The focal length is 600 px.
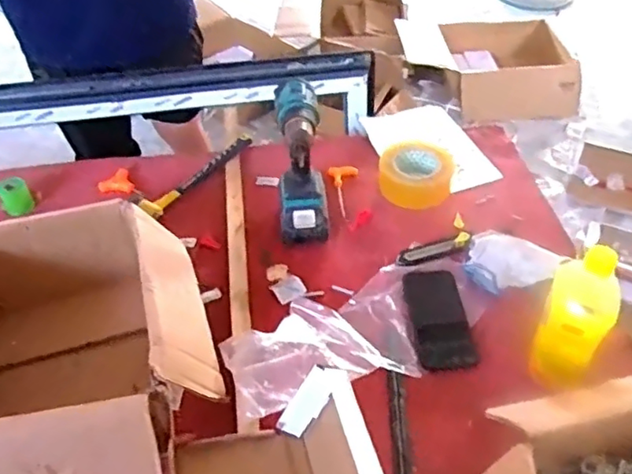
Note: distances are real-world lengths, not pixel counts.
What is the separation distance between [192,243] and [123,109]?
419 mm

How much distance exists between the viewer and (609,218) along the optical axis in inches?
84.93

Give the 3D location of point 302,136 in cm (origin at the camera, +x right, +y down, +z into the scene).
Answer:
(-1.7, -13.4, 79.1)

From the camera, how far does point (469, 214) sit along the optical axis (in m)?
1.02

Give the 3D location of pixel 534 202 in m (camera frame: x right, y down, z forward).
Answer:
(0.396, -0.063, 1.062)

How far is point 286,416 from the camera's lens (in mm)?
721

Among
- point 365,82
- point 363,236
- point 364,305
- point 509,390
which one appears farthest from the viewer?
point 365,82

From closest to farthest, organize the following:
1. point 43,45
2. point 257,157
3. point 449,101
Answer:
point 257,157 < point 43,45 < point 449,101

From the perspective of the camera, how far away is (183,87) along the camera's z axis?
4.175 ft

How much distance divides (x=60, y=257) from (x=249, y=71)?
57.7 cm

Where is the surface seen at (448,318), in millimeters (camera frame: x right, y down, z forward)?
(185, 114, 830)

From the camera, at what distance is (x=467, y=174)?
1.09m

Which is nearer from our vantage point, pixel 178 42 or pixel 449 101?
pixel 178 42

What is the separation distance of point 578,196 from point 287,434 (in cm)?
199.0

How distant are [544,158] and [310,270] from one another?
5.821ft

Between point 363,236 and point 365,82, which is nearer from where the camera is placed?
point 363,236

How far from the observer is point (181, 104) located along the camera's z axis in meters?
1.24

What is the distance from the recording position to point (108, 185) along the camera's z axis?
1058 millimetres

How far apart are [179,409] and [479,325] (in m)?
0.42

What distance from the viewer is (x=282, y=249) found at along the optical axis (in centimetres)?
98.1

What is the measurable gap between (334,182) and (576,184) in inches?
64.41

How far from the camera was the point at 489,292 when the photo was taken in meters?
0.88

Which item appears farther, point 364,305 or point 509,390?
point 364,305
